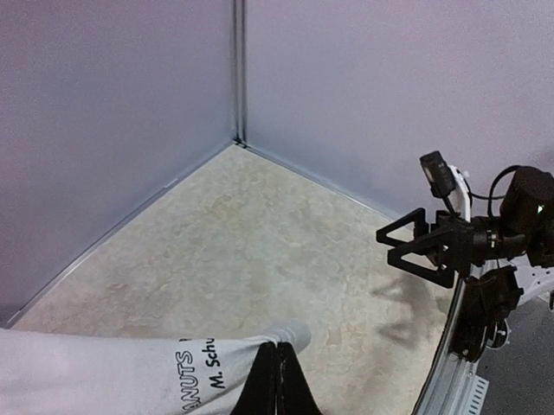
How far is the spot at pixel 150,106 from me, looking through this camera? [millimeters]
About 573 mm
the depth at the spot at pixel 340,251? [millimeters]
About 607 mm
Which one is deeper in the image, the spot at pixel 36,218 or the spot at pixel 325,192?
The spot at pixel 325,192
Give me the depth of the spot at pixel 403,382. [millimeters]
About 413 mm
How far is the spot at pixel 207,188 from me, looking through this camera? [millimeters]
About 718 mm
